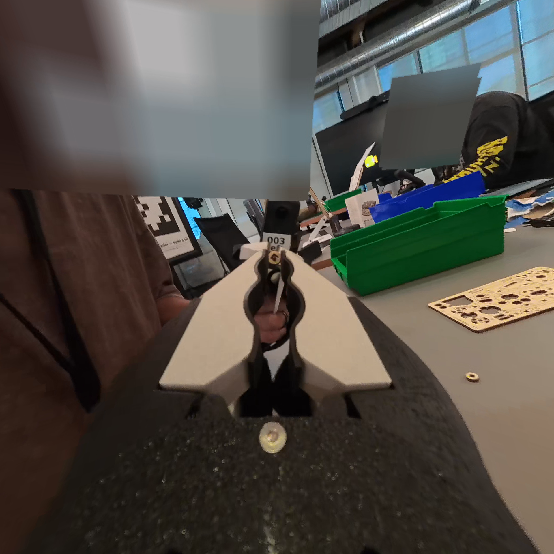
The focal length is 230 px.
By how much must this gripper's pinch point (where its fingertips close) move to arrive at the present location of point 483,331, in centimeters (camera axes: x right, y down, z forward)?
(23.7, 7.7, 11.4)

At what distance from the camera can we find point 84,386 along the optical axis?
0.701ft

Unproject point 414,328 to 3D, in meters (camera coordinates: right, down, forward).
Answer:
(0.187, 0.071, 0.317)

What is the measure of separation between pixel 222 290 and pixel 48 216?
0.738ft

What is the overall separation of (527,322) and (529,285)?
0.285ft

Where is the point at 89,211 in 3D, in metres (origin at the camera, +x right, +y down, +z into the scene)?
(-0.202, -0.070, 0.251)

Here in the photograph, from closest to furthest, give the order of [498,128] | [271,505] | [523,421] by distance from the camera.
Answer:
[271,505] < [523,421] < [498,128]

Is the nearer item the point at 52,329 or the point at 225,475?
the point at 225,475

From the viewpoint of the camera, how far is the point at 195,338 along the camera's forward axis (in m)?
0.08

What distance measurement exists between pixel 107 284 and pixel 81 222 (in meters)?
0.07

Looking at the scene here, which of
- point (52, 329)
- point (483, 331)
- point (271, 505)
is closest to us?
point (271, 505)

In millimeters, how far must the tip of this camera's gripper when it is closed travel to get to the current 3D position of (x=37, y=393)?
219

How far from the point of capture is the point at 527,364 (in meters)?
0.21

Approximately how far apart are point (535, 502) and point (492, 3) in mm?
6198

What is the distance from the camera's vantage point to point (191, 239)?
0.77 metres

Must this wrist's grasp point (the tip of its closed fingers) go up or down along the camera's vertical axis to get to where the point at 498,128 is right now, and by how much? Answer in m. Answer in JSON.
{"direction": "up", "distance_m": 0.579}

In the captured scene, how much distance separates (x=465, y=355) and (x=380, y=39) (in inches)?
207.54

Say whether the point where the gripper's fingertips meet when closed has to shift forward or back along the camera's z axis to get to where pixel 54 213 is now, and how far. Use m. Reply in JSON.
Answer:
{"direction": "forward", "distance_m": 0.064}

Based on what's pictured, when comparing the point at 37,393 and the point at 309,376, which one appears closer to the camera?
the point at 309,376

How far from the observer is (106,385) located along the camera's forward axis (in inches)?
9.16

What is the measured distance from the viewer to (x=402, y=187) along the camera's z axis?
46.65 inches

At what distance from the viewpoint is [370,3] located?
8.620 feet

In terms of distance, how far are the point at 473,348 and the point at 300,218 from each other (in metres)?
2.31

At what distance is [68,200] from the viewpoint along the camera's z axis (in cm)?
22.9

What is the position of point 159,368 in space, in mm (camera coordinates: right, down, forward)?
(-34, 27, 68)

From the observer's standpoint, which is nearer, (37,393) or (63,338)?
(37,393)

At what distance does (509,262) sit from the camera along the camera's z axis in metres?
0.39
